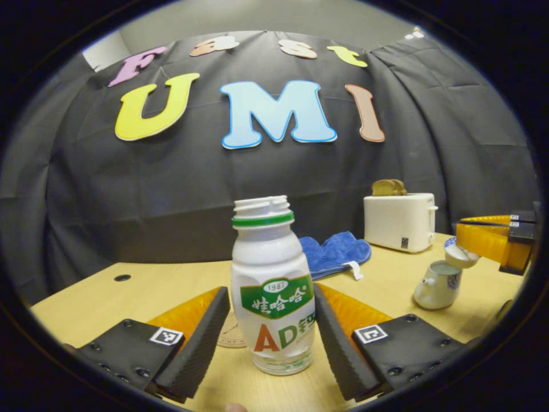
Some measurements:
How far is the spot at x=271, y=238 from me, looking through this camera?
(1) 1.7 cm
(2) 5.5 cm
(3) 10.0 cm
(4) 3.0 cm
(3) 10.0 cm
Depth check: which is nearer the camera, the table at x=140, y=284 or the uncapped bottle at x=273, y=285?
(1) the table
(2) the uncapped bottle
(2) the uncapped bottle
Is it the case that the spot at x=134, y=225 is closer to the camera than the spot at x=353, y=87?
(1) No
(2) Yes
(2) Yes
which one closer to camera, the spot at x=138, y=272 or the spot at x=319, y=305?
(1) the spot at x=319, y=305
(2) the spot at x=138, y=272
(1) the spot at x=319, y=305
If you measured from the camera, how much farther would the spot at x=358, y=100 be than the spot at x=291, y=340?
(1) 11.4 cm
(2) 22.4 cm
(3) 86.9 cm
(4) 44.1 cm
(4) 44.1 cm
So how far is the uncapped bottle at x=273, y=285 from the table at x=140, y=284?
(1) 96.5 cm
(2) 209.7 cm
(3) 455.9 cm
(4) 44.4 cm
(4) 44.4 cm
